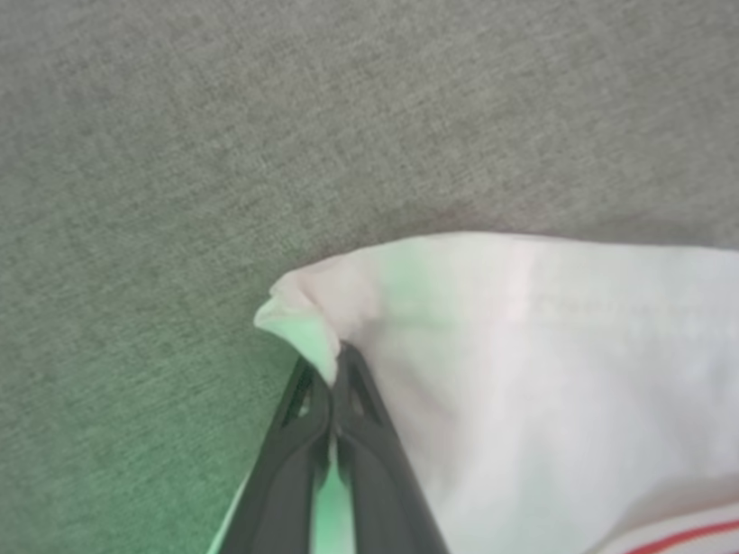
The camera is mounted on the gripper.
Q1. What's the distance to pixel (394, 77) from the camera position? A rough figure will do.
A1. Maybe 11 centimeters.

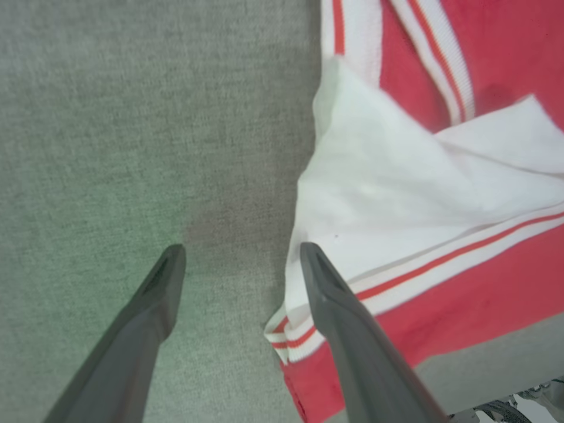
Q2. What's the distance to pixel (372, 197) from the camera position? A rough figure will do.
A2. Maybe 12 centimeters.

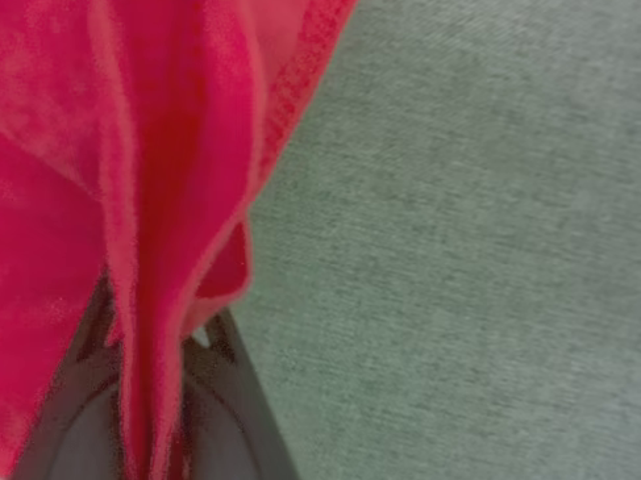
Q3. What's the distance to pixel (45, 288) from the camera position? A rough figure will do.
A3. Maybe 12 centimeters.

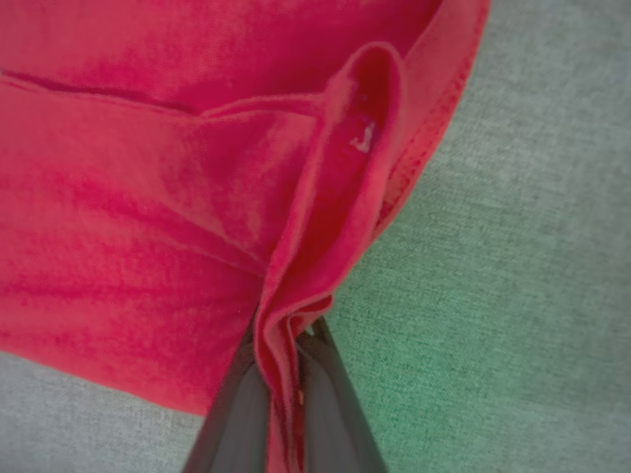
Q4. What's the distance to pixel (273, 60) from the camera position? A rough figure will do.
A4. Maybe 8 centimeters.

